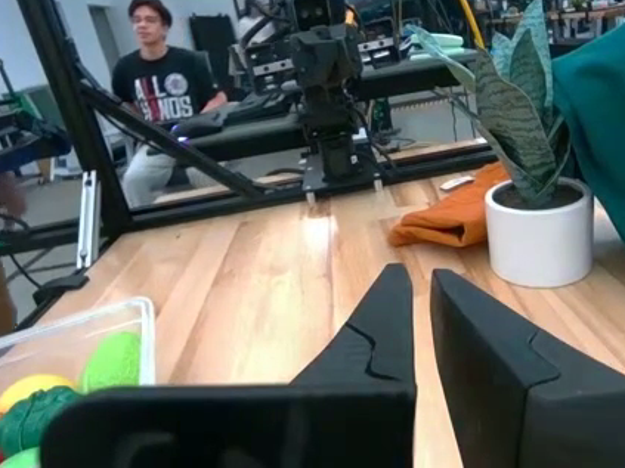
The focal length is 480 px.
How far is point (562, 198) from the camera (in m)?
0.429
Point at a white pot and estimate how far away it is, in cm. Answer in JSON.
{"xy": [538, 238], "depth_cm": 41.6}
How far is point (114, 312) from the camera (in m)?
0.381
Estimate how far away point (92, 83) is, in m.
0.696
